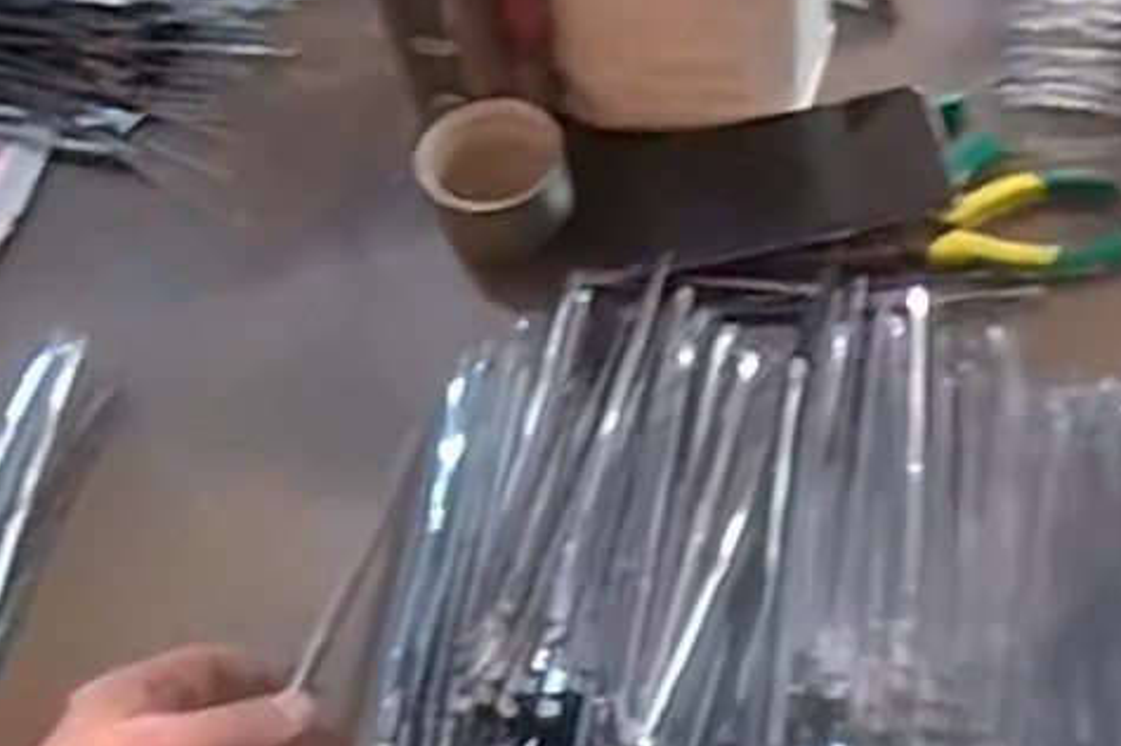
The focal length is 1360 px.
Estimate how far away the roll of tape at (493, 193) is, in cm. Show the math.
Edge pixels: (493, 98), (493, 267)
Real size ~ 7.8 cm
Size in the image = 267 - 98 = 169 px
Depth = focal length * real size / size in the image = 1360 * 7.8 / 169 = 62.8 cm
